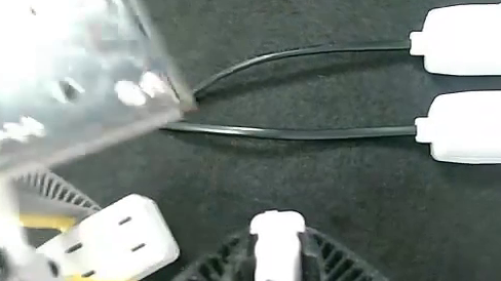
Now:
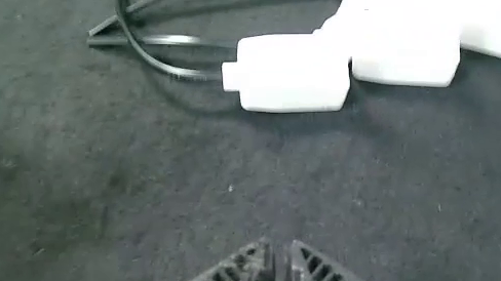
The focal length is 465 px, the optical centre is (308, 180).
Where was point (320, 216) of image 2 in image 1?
out of view
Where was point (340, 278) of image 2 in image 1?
on the gripper
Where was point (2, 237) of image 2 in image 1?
out of view
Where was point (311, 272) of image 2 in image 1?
on the gripper
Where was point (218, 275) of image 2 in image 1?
on the gripper
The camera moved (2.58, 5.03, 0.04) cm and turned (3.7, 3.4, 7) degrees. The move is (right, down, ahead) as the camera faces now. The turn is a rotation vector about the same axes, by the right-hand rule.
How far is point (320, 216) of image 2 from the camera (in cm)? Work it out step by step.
Same point in image 1: out of view, so can't triangulate
Estimated depth ≈ 19.4 cm
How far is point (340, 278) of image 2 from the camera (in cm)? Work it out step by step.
Same point in image 1: it moves with the camera, so can't triangulate
Estimated depth ≈ 11.2 cm
